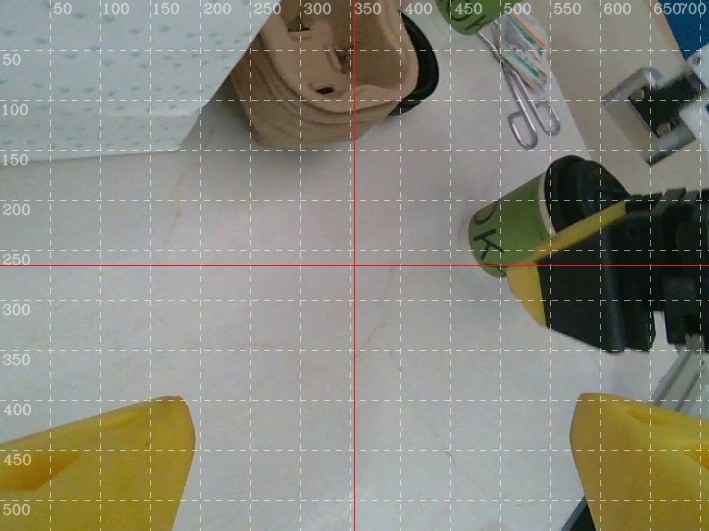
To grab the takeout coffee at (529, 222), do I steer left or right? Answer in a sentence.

In the photo, the takeout coffee at (529, 222) is found to the right of the gripper.

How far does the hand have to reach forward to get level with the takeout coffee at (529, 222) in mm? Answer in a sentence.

The remaining forward travel before the fingers are even with the takeout coffee at (529, 222) is 258 millimeters.

